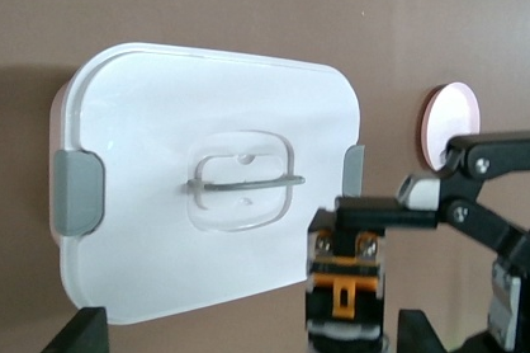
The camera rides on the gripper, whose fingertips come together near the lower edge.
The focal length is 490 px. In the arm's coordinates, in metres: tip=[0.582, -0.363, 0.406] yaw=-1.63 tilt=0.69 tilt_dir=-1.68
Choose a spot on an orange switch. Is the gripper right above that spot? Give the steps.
Orange switch: pixel (348, 305)
Where the gripper would land: (5, 179)
Gap right in the image ≈ 0.034 m
Gap up in the image ≈ 0.005 m (measured parallel to the ground, though from here the point appears below the landing spot)
Image right, in the arm's axes = (cos(yaw), sin(yaw)) = (cos(-1.63), sin(-1.63)) = (-0.059, -0.998)
Image up, in the arm's axes = (-sin(yaw), cos(yaw)) = (0.998, -0.059)
Move = gap right × image right + gap up × image up = 0.034 × (-0.059, -0.998) + 0.005 × (0.998, -0.059) = (0.003, -0.034) m
Goal = tip + move = (0.582, -0.363) + (0.003, -0.034) = (0.585, -0.397) m
Length of the move = √(0.003² + (-0.034)²) = 0.034 m
Lined up (within 0.02 m)? 0.034 ≥ 0.02, so no
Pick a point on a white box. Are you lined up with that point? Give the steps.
White box: pixel (165, 146)
Where the gripper would land: (5, 179)
Gap right in the image ≈ 0.097 m
Gap up in the image ≈ 0.036 m
Image right, in the arm's axes = (cos(yaw), sin(yaw)) = (cos(-1.63), sin(-1.63)) = (-0.059, -0.998)
Image up, in the arm's axes = (-sin(yaw), cos(yaw)) = (0.998, -0.059)
Move = gap right × image right + gap up × image up = 0.097 × (-0.059, -0.998) + 0.036 × (0.998, -0.059) = (0.030, -0.099) m
Goal = tip + move = (0.582, -0.363) + (0.030, -0.099) = (0.612, -0.462) m
Length of the move = √(0.030² + (-0.099)²) = 0.103 m
Lined up (within 0.02 m)? 0.103 ≥ 0.02, so no
